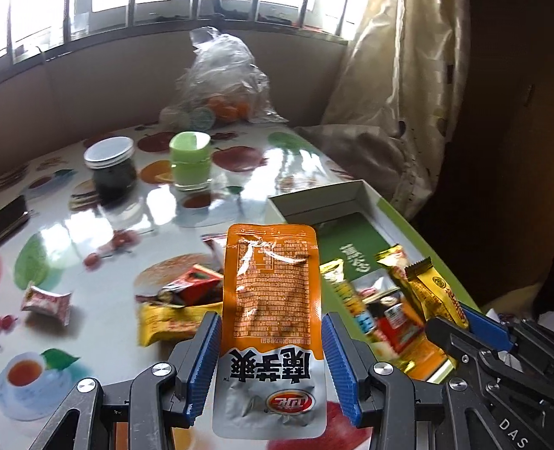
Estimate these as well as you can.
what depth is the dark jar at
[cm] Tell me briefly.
Around 28.2 centimeters.
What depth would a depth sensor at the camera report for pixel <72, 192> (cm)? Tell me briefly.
Around 29.9 centimeters.
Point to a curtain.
<394, 93>
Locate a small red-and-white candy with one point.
<46, 302>
